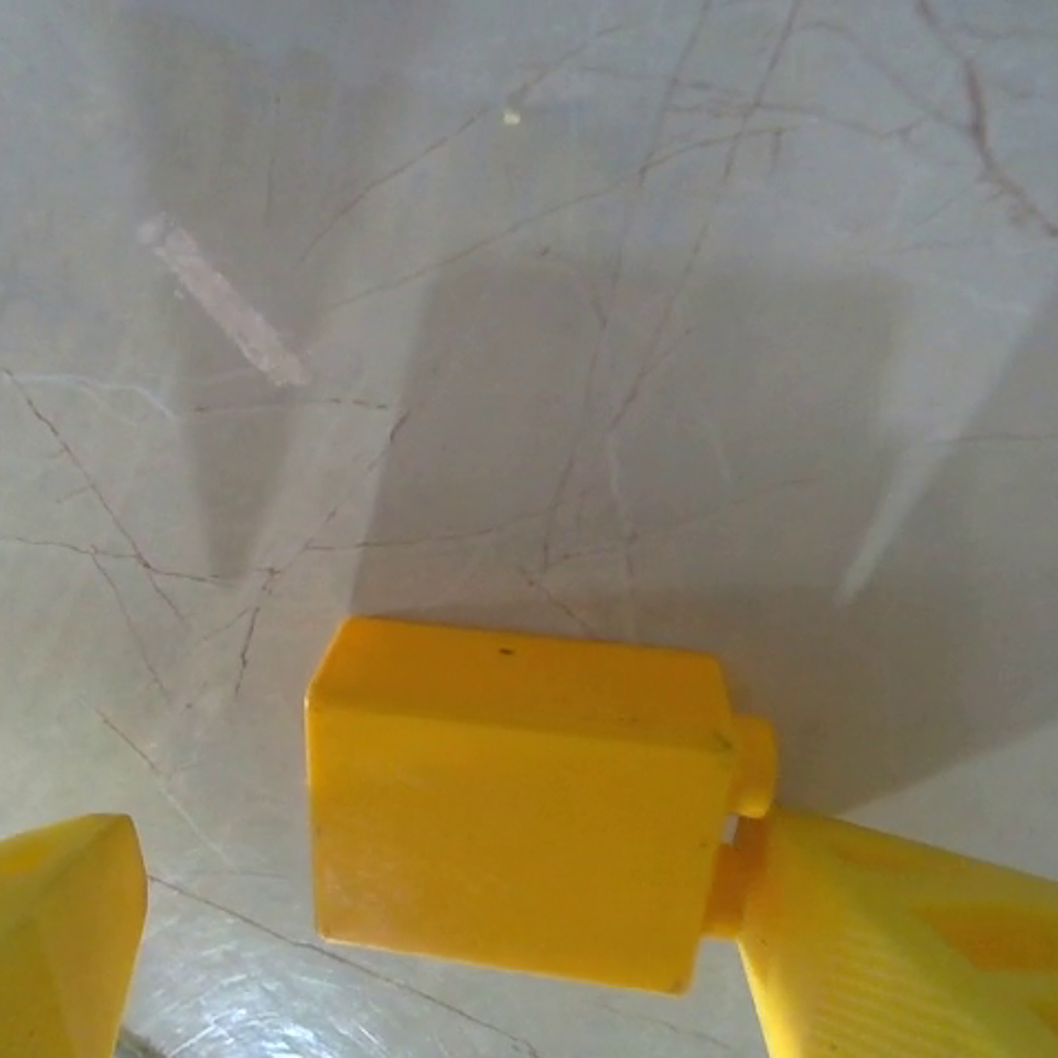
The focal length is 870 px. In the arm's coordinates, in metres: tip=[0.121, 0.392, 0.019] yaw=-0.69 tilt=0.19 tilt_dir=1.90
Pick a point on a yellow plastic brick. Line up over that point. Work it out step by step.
Yellow plastic brick: pixel (525, 794)
Going straight down, the gripper lands at: (433, 858)
Error right in the image ~ 0.010 m
Error up in the image ~ 0.016 m
Image right, in the arm's axes = (cos(yaw), sin(yaw)) = (cos(-0.69), sin(-0.69)) = (0.771, -0.637)
Image up, in the arm's axes = (-sin(yaw), cos(yaw)) = (0.637, 0.771)
Move = error right * image right + error up * image up = 0.010 * (0.771, -0.637) + 0.016 * (0.637, 0.771) = (0.018, 0.006) m
Target = tip + move = (0.121, 0.392) + (0.018, 0.006) = (0.139, 0.398) m
Length of the move = sqrt(0.018**2 + 0.006**2) = 0.019 m
Lined up already (within 0.02 m)? 0.019 < 0.02, so yes
